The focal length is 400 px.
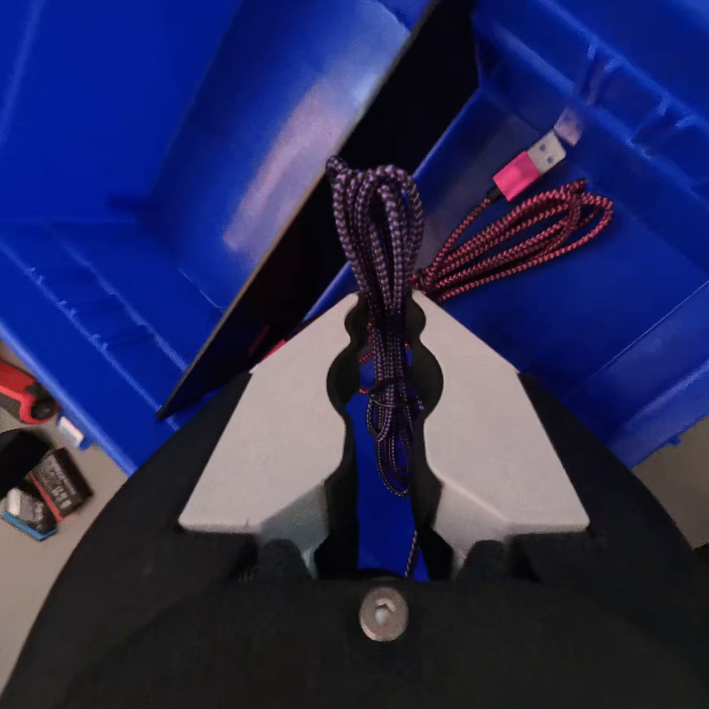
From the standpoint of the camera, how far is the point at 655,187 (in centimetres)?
12.8

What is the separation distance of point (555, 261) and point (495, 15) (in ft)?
0.33

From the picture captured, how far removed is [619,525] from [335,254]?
161mm

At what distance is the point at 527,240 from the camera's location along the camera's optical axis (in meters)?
0.17

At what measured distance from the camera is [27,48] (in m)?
0.17

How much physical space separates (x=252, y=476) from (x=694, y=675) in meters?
0.07

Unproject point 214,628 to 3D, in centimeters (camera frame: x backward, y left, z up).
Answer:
(-5.1, 1.6, -3.3)

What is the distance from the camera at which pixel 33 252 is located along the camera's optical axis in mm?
211

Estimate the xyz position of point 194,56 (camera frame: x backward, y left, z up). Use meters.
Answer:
(-0.215, 0.084, 0.160)

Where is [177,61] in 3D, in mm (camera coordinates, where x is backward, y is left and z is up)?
(-211, 91, 155)

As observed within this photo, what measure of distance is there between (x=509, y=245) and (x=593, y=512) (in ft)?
0.46

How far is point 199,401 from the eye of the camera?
204mm

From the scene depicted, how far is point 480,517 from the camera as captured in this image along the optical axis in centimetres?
6.4

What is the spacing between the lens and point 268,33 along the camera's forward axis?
8.06 inches

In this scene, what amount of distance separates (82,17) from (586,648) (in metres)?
0.26

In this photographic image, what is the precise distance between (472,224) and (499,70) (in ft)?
0.20

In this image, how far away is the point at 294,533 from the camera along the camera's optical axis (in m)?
0.07

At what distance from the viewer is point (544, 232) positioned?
0.16 meters
